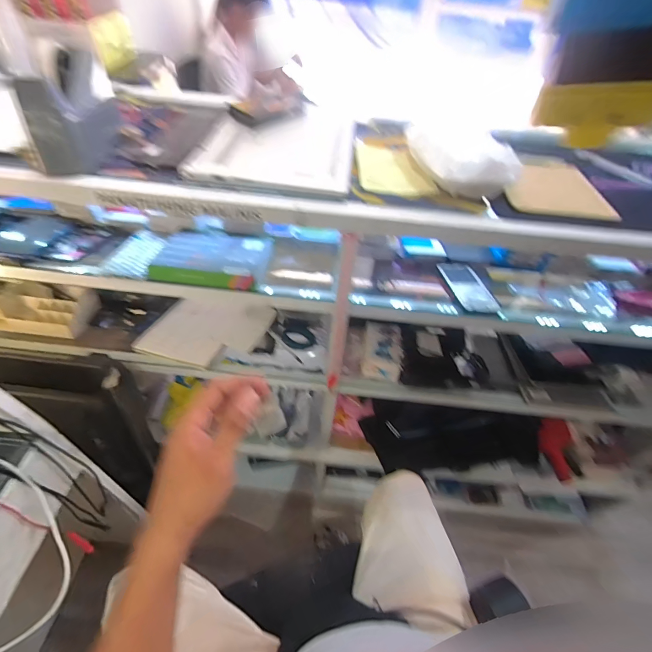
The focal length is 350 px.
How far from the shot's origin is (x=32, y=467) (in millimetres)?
502

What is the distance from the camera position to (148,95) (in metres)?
0.93

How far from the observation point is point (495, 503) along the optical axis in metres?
1.13

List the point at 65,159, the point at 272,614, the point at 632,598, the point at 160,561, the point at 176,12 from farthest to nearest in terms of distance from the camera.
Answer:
the point at 176,12, the point at 632,598, the point at 272,614, the point at 65,159, the point at 160,561

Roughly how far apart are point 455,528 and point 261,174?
116.8 centimetres

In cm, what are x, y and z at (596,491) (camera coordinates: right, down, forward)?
(75.2, 46.2, 98.5)

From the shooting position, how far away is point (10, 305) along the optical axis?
0.83m

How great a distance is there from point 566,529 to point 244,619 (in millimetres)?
1037

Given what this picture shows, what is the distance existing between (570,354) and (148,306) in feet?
3.38

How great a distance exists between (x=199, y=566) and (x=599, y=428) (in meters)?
1.15

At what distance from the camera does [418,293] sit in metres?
0.92

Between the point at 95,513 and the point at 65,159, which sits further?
the point at 95,513

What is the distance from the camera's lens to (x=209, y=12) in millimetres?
1890

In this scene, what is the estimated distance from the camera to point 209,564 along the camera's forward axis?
38.32 inches

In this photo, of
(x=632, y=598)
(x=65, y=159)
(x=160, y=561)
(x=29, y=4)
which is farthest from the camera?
(x=632, y=598)

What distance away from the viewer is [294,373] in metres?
0.84

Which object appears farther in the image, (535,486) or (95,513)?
(535,486)

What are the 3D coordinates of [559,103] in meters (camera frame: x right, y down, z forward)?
(0.210, -0.200, 0.319)

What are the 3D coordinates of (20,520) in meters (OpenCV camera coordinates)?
(-0.415, 0.264, 0.481)

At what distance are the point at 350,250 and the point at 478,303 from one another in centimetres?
27.5

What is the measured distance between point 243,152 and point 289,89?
1.69m

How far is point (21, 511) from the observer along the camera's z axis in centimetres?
48.3
